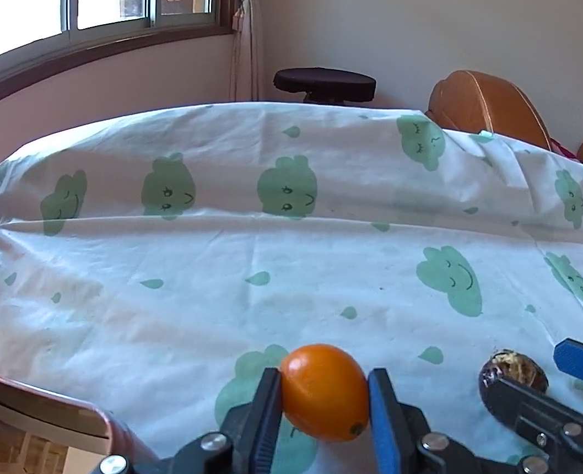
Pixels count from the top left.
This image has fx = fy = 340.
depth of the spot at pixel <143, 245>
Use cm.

Somewhere near 21.0cm.

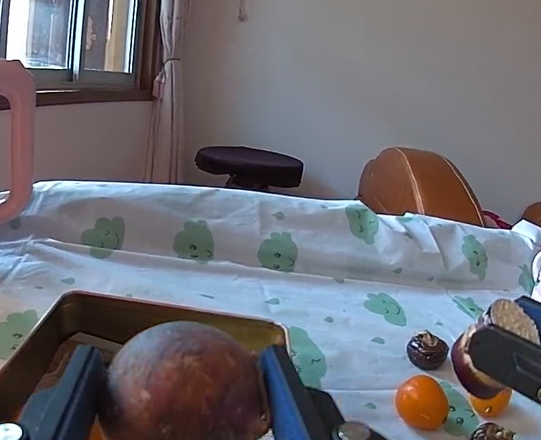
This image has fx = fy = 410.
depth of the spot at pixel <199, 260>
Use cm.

Somewhere near 41.6cm.

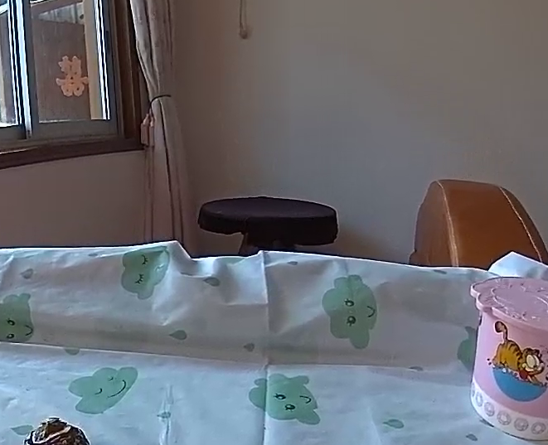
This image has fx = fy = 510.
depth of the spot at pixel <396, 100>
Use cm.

Somewhere near 238.6cm.

